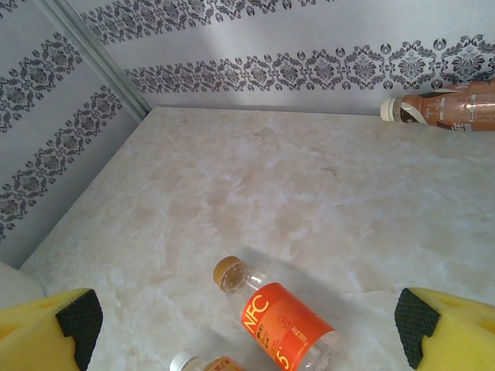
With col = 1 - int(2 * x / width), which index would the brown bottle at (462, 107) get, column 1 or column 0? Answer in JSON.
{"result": "column 0"}

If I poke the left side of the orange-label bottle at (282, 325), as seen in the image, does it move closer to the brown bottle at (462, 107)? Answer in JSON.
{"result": "yes"}

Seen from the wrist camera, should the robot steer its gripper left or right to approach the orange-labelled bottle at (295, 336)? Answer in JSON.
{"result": "right"}

